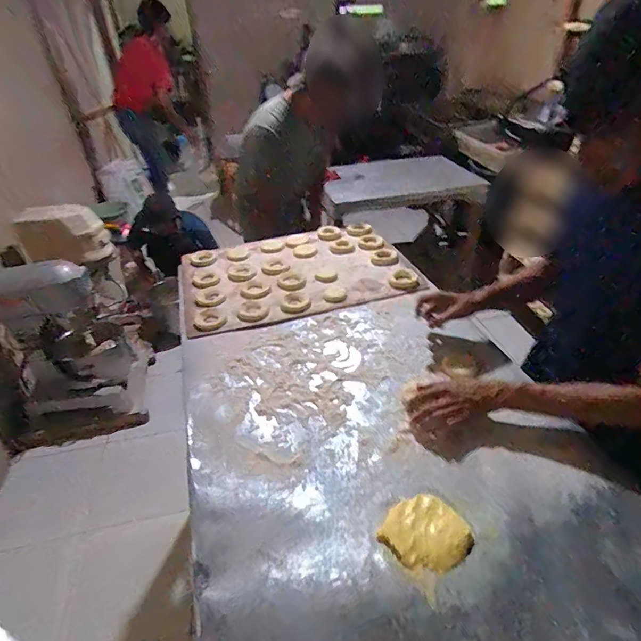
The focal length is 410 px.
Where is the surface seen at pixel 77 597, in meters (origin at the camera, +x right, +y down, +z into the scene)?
(-0.886, 1.012, 1.511)

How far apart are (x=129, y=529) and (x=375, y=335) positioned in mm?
1358

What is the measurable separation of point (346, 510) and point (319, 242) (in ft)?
2.75

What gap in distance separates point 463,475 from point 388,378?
0.23m

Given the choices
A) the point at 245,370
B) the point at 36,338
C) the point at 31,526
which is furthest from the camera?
the point at 36,338

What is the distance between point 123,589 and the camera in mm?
1524

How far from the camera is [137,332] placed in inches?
91.72

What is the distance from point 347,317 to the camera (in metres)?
0.98

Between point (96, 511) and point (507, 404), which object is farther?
point (96, 511)

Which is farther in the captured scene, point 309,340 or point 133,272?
point 133,272

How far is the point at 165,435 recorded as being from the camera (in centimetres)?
200.4

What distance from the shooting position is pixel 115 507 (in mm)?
1781

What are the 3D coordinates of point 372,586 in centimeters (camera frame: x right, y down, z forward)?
(6.5, 32.9, 51.1)

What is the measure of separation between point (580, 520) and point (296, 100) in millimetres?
1601

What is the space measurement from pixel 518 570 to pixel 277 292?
0.76 metres

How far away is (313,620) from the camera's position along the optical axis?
48.4cm

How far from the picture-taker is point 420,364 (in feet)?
2.72

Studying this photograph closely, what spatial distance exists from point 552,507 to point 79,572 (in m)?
1.69

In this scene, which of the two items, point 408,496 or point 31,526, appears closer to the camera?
point 408,496

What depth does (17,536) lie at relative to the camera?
1.59m

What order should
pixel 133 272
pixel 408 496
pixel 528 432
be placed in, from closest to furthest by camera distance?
pixel 408 496
pixel 528 432
pixel 133 272

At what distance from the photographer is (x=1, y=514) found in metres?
1.64

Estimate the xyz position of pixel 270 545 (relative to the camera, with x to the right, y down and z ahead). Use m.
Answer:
(-0.067, 0.305, 0.559)
